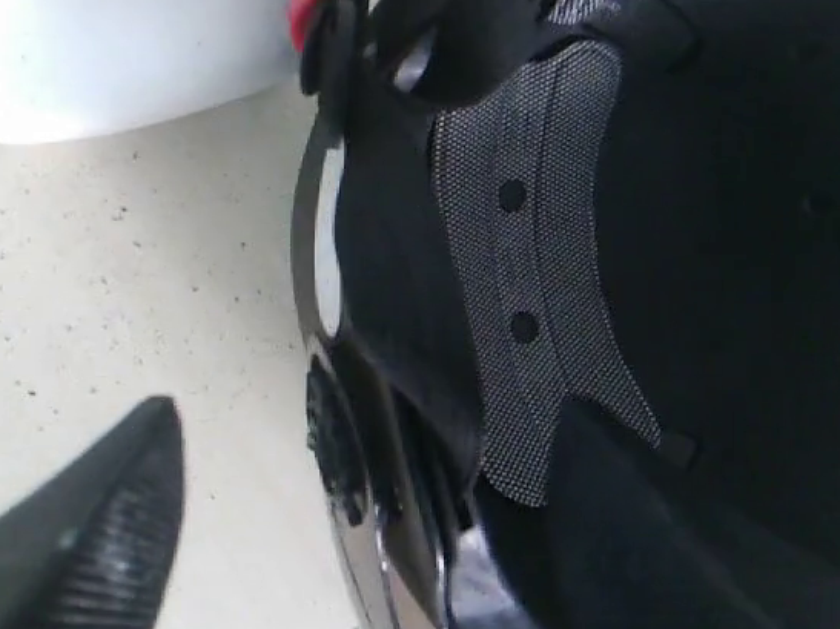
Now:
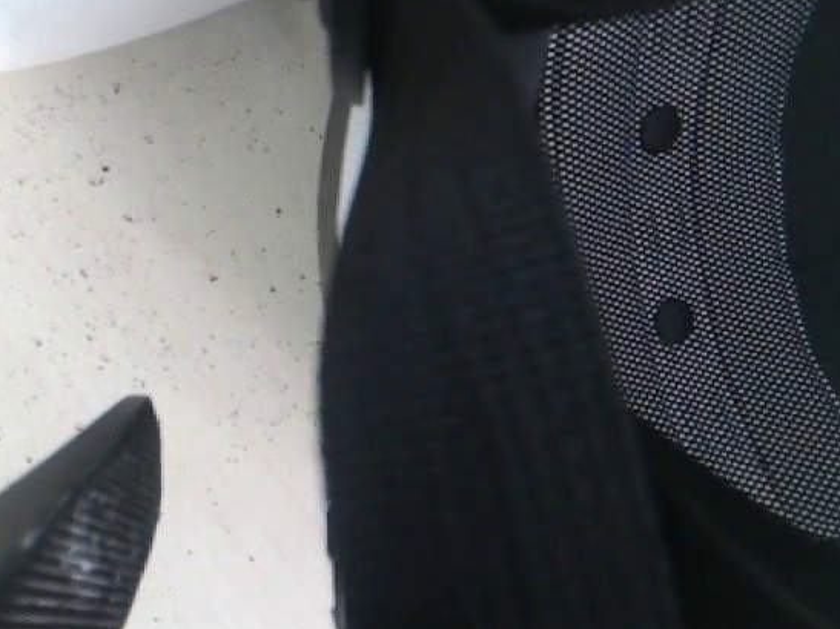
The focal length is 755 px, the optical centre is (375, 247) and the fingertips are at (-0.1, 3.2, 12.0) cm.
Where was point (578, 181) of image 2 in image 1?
[458, 226]
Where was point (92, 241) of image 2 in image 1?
[111, 258]
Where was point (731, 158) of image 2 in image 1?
[560, 217]
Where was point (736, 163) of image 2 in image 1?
[563, 221]
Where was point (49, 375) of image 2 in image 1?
[75, 351]
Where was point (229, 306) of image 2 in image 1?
[205, 309]
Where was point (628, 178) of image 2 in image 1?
[491, 227]
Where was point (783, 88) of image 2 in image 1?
[592, 172]
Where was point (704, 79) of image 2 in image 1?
[539, 163]
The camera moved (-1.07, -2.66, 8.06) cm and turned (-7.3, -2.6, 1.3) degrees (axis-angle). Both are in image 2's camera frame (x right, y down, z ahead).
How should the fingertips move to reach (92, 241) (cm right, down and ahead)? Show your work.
In image 1: (111, 258)
Lens distortion: small
With the camera's turn undone = (111, 258) rotated by (7.3, 2.6, -1.3) degrees = (147, 168)
Disparity in y = 168 - 241 = -73 px
Pixels from centre = 168 - 247 = -79 px
Depth = (focal length · move down - pixels from centre · move ahead) / disparity = (755 · (-2.66) - (-79) · 8.06) / (-73) = (-2008.3 - (-636.74)) / (-73) = -1371.56 / (-73) = 18.8 cm
Right of the camera = (x - centre x) · depth / focal length = (92 - 375) · 18.8 / 755 = -7.0 cm
Down from the camera = (y - centre y) · depth / focal length = (241 - 247) · 18.8 / 755 = -0.1 cm
From the fingertips = (right, down, depth) - fingertips = (-7.0, -0.1, 18.8) - (-0.1, 3.2, 12.0) = (-6.9, -3.3, 6.8) cm
Would the fingertips close on that exact spot? no
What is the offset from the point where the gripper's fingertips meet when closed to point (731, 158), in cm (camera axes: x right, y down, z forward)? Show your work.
In image 1: (560, 217)
Lens distortion: small
With the camera's turn undone = (560, 217) rotated by (7.3, 2.6, -1.3) degrees = (598, 114)
Disparity in x = 598 - 731 = -133 px
Pixels from centre = 598 - 375 = 223 px
Depth = (focal length · move right - pixels from centre · move ahead) / disparity = (755 · (-1.07) - 223 · 8.06) / (-133) = (-807.85 - 1797.38) / (-133) = -2605.23 / (-133) = 19.6 cm
Right of the camera = (x - centre x) · depth / focal length = (731 - 375) · 19.6 / 755 = 9.2 cm
Down from the camera = (y - centre y) · depth / focal length = (158 - 247) · 19.6 / 755 = -2.3 cm
From the fingertips = (right, down, depth) - fingertips = (9.2, -2.3, 19.6) - (-0.1, 3.2, 12.0) = (9.3, -5.5, 7.6) cm
Would the fingertips close on that exact spot? no
